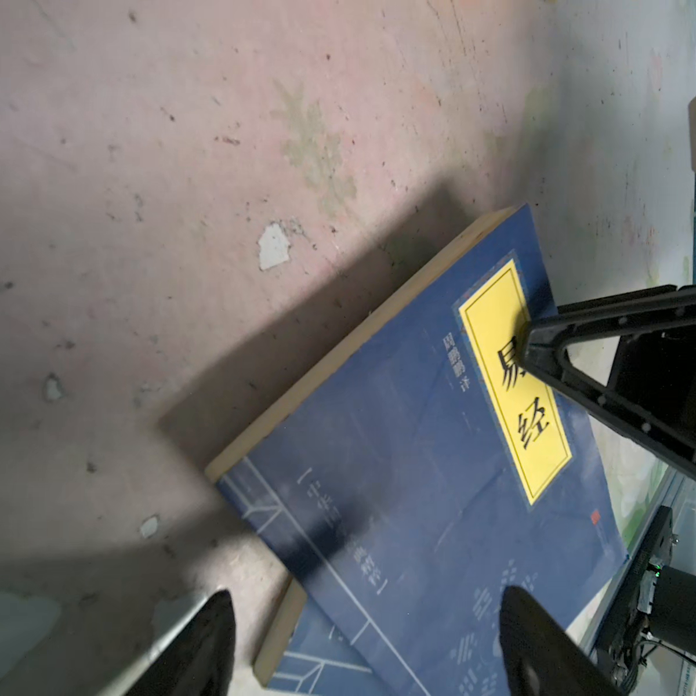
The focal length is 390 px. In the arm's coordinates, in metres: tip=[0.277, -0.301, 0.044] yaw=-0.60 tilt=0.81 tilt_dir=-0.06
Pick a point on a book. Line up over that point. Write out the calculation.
Book: at (417, 477)
Going straight down, the gripper lands at: (322, 578)
Offset right in the picture ≈ 0.032 m
Offset up in the picture ≈ 0.020 m
Picture right, in the arm's axes = (cos(yaw), sin(yaw)) = (cos(-0.60), sin(-0.60)) = (0.825, -0.565)
Picture up, in the arm's axes = (-sin(yaw), cos(yaw)) = (0.565, 0.825)
Move = offset right × picture right + offset up × picture up = 0.032 × (0.825, -0.565) + 0.020 × (0.565, 0.825) = (0.038, -0.002) m
Goal = tip + move = (0.277, -0.301) + (0.038, -0.002) = (0.315, -0.303) m
Length of the move = √(0.038² + (-0.002)²) = 0.038 m
Lined up before moving (within 0.02 m)? 0.038 ≥ 0.02, so no
